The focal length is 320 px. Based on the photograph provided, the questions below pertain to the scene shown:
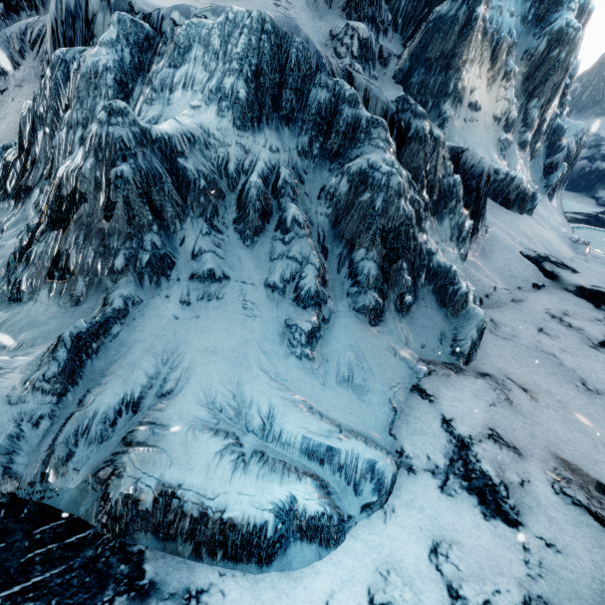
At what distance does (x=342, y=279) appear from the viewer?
5.95 m

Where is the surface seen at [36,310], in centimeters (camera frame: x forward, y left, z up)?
(462, 385, -12)

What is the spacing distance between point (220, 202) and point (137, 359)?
2935 millimetres

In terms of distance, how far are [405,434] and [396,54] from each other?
18.9 meters

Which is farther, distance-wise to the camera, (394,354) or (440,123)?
(440,123)

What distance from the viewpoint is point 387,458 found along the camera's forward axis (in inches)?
158

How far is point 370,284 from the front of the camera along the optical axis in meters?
5.93

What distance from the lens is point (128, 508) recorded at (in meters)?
3.03

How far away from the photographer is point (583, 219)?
2599cm

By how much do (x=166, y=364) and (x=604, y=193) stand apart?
5201 cm

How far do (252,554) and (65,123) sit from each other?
26.7 ft

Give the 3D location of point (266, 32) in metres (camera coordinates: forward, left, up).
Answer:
(6.19, 0.68, 5.15)

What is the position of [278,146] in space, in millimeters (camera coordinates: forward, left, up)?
(6411, 473, 3108)

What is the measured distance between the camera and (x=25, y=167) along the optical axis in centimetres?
708

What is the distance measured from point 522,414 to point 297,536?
4.54m

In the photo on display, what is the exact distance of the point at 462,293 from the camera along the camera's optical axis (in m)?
6.79

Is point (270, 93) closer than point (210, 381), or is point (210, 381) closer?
point (210, 381)

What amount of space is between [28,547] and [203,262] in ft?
12.3

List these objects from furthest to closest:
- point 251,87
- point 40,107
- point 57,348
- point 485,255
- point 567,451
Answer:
1. point 485,255
2. point 40,107
3. point 251,87
4. point 567,451
5. point 57,348

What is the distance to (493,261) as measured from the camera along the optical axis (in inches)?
434

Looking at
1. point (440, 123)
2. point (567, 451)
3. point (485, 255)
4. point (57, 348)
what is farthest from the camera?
point (440, 123)

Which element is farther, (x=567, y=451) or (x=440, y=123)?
(x=440, y=123)

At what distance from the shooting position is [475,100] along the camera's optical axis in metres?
15.9
